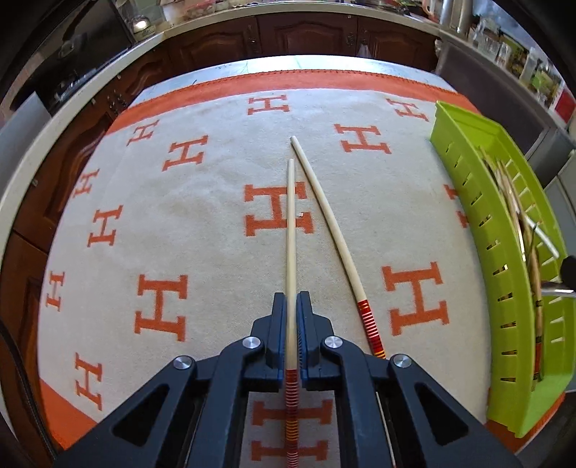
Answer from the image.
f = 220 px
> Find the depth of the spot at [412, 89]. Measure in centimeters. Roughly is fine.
24 centimeters
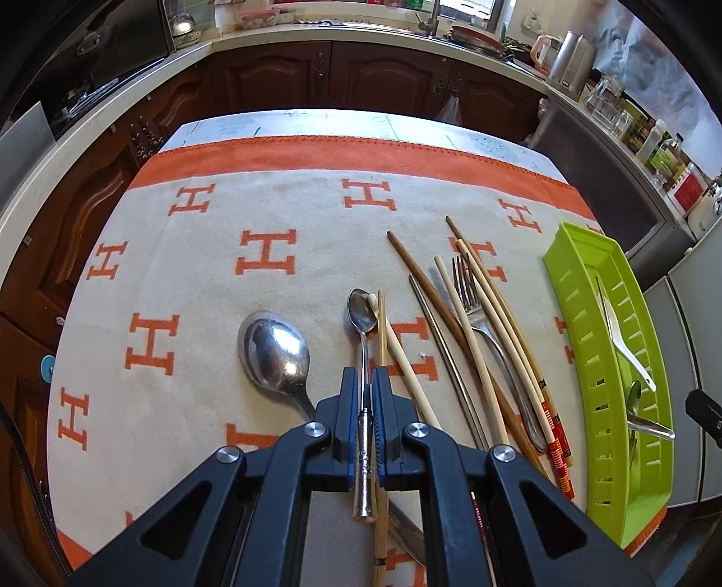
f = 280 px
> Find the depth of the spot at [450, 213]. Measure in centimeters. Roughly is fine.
25 centimeters
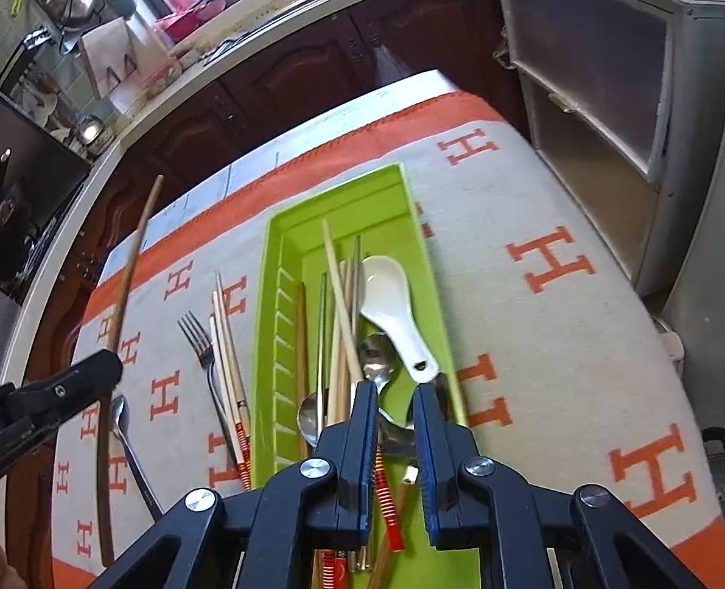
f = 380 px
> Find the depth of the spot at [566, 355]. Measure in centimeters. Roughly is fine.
19 centimeters
